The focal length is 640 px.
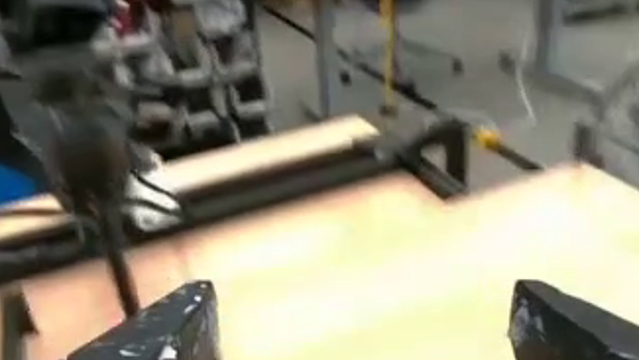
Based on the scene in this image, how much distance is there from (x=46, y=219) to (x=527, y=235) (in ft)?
1.943

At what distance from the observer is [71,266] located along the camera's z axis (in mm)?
681

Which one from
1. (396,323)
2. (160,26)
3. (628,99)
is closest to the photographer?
(396,323)

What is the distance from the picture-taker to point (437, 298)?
0.366 metres

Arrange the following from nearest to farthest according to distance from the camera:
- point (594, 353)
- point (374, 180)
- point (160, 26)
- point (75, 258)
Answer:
1. point (594, 353)
2. point (75, 258)
3. point (374, 180)
4. point (160, 26)

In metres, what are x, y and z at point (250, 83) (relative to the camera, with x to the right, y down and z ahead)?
(-0.269, -0.371, 2.484)

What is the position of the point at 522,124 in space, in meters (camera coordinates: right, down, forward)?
(0.885, -0.239, 2.834)

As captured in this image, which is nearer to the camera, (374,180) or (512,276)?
(512,276)

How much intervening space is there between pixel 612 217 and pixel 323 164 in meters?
0.437

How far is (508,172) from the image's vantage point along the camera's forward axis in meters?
2.519

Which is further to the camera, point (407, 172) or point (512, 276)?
point (407, 172)

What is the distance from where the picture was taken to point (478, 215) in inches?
17.25

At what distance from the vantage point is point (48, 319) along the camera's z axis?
0.606m

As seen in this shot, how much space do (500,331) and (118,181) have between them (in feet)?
0.787

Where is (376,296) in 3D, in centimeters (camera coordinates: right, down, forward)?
(3.3, 6.8, 37.2)

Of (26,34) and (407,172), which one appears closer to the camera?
(26,34)

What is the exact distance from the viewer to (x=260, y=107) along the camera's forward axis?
98.77 inches

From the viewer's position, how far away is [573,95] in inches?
121.41

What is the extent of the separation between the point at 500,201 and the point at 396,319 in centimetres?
14.3

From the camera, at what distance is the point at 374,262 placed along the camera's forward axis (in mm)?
401

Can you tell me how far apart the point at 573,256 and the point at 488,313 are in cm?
7.6

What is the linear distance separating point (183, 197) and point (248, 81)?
1.767 meters

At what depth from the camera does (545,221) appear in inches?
16.68
